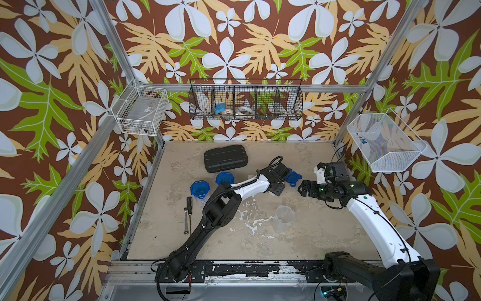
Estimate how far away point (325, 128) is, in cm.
118.6
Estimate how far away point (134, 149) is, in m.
0.97
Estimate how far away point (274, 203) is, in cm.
95.8
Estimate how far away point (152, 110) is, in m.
0.88
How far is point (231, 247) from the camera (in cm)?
82.7
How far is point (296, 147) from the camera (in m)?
1.21
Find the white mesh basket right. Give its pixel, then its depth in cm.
(389, 145), 82.4 cm
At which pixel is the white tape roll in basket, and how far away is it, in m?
(243, 109), 1.003 m
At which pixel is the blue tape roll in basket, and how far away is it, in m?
(220, 107), 0.974 m
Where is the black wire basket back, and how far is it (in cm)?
(263, 99), 99.3 cm
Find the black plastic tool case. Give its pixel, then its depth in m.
(220, 159), 1.060 m
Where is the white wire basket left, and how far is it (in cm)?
(141, 110), 87.1 cm
